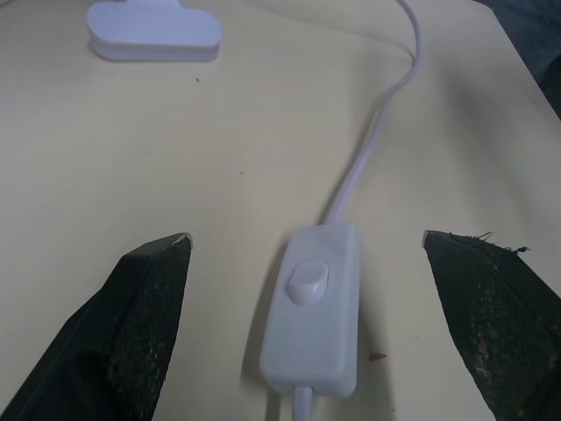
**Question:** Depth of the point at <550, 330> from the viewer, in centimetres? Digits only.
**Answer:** 6.0

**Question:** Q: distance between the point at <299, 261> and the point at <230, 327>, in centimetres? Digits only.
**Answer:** 3.1

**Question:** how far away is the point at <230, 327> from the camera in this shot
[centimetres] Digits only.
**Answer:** 11.2

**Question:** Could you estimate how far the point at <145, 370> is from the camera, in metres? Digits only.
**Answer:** 0.069

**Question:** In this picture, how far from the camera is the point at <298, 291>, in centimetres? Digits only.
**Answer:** 10.7

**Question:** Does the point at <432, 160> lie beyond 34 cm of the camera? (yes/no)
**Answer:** No.

